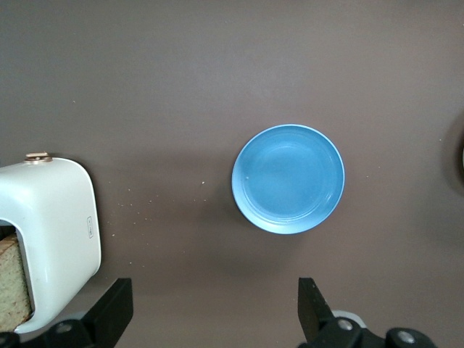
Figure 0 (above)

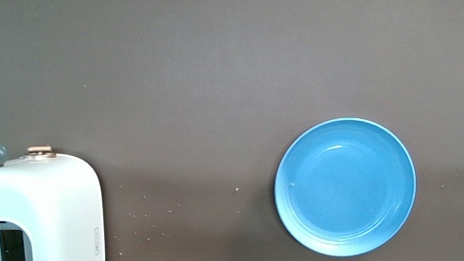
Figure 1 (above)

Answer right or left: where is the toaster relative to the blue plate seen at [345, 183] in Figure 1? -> Left
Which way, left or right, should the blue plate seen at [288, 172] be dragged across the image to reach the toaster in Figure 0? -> Left
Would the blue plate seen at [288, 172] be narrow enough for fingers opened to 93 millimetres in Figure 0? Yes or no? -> No
